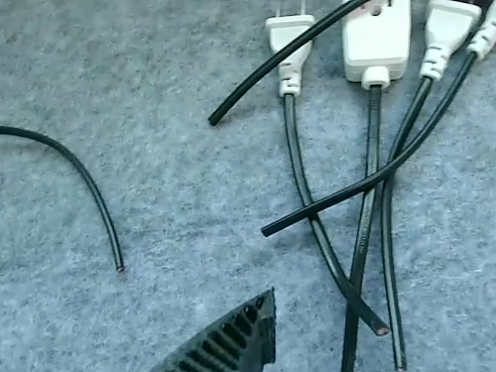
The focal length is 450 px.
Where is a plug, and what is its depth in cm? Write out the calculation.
Pixel: (377, 27)
Edges: (343, 44), (409, 44)
Size in the image = 409 − 343 = 66 px
Actual size ≈ 2.9 cm
Depth = focal length × actual size / size in the image = 450 × 2.9 / 66 = 19.8 cm
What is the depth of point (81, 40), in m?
0.249
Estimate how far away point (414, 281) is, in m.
0.185
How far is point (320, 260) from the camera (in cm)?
19.3
